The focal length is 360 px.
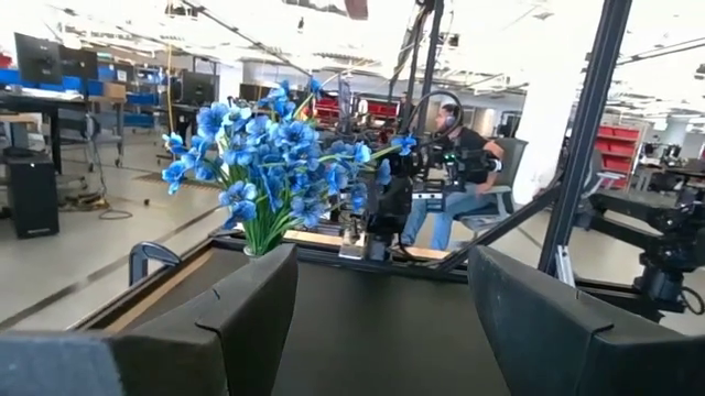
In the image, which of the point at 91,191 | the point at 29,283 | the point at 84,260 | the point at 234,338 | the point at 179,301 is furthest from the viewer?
the point at 91,191

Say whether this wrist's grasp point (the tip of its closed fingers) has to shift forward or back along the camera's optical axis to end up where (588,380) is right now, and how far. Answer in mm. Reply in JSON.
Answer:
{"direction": "back", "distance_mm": 50}

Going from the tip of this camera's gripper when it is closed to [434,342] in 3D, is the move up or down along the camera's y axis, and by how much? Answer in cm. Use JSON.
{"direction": "down", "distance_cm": 19.5}

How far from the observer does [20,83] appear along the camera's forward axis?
3.438 meters

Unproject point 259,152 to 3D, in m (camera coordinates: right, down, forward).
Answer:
(-0.098, -0.050, 0.367)

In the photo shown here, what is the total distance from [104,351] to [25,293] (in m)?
2.809

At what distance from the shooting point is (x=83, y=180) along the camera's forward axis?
394.7cm

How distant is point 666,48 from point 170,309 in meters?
5.715

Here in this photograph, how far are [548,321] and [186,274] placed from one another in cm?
68.8

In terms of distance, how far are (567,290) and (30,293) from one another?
281.6cm

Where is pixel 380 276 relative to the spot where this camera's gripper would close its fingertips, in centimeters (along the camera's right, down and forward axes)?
(4.3, 13.7, 63.0)

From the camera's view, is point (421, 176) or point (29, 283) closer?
point (421, 176)

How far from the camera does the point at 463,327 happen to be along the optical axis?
58.8 centimetres

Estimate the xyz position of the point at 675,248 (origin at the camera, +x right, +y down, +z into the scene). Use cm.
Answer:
(63.5, 9.3, 69.9)

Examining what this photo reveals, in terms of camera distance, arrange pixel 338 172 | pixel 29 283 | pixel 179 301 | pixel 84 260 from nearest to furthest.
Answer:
pixel 338 172, pixel 179 301, pixel 29 283, pixel 84 260

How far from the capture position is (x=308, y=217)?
1.255 feet

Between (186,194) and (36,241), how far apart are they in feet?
5.756

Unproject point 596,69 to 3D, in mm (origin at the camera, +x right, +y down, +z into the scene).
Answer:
(445, -242, 651)

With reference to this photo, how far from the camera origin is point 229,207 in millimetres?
335

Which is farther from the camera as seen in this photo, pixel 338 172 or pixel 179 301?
pixel 179 301

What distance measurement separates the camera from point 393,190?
0.566m

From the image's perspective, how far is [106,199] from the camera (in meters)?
3.774

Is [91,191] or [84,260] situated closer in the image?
[84,260]

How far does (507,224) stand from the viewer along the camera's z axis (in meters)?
0.732

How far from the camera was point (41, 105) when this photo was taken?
3462 mm

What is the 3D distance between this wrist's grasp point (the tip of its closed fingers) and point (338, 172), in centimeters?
27.7

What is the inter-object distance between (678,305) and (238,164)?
0.910 m
